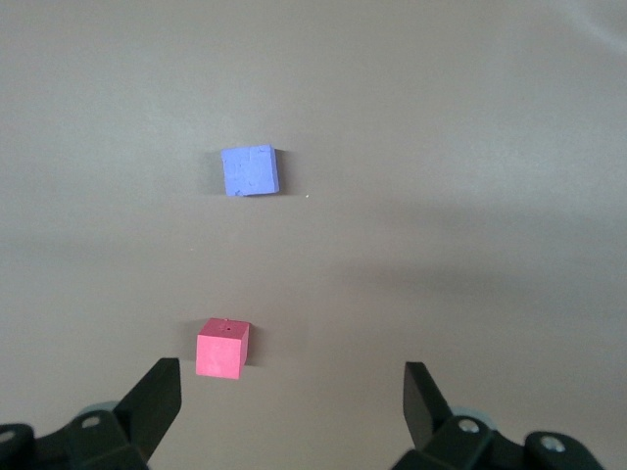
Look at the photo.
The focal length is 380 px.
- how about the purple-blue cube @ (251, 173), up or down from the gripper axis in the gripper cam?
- up
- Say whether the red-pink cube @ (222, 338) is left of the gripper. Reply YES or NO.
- YES
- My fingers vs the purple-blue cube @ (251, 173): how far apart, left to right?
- 0.072 metres left
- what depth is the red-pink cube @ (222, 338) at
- approx. 0.511 metres
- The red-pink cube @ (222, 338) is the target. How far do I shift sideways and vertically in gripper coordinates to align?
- 0.117 metres left, then 0.102 metres down
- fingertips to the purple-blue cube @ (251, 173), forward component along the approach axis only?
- approx. 0.320 metres
